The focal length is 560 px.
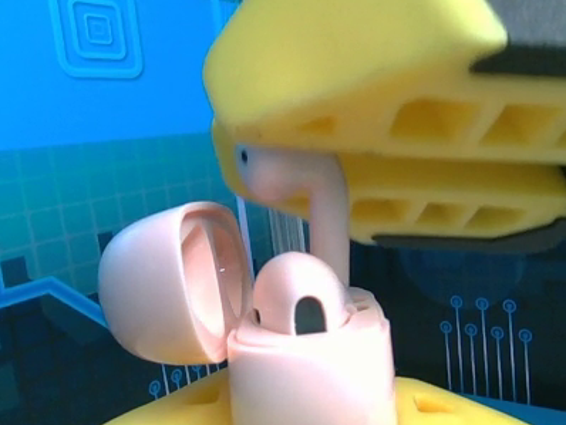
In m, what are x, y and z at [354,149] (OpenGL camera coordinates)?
(0.010, 0.009, -0.076)

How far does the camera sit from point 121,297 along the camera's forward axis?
0.245 feet

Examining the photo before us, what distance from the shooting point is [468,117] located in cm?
6.9

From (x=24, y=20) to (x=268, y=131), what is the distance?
0.62 meters

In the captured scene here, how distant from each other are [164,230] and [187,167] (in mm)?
702

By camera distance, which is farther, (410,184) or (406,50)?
(410,184)

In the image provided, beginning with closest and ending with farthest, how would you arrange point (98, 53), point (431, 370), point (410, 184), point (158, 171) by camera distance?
1. point (410, 184)
2. point (98, 53)
3. point (158, 171)
4. point (431, 370)

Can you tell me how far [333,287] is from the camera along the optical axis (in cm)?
6.4

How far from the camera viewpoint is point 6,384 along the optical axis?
0.57 metres

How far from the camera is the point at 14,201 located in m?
0.58

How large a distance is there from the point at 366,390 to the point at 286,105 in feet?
0.12

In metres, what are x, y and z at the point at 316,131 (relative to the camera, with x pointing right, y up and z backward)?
(0.004, 0.011, -0.073)

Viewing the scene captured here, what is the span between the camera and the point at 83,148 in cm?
64.5

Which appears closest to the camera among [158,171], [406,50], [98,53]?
[406,50]

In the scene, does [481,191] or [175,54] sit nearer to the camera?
[481,191]

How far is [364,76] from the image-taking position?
0.06m

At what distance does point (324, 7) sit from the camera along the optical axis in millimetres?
67

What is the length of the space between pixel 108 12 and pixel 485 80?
693mm

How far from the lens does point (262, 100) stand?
0.07 meters

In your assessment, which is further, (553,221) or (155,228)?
(553,221)

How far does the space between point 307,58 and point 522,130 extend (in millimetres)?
31

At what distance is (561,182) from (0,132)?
591 millimetres

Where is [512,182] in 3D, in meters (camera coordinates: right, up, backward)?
(0.040, 0.005, -0.093)
